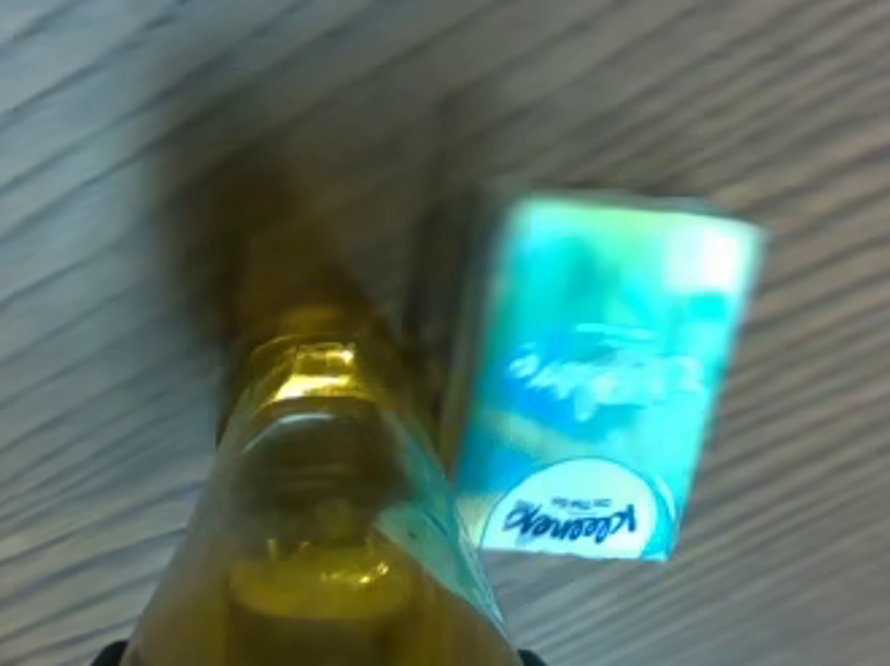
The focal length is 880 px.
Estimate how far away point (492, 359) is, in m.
0.171
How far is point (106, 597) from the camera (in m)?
0.207
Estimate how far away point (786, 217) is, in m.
0.192
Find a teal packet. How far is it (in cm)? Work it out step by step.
Pixel: (594, 341)
Opposite edges: (533, 550), (640, 199)
Span in the image = √((640 - 533)² + (550 - 199)²) = 367 px
Actual span ≈ 7.4 cm
Depth = focal length × actual span / span in the image = 880 × 7.4 / 367 = 17.7 cm
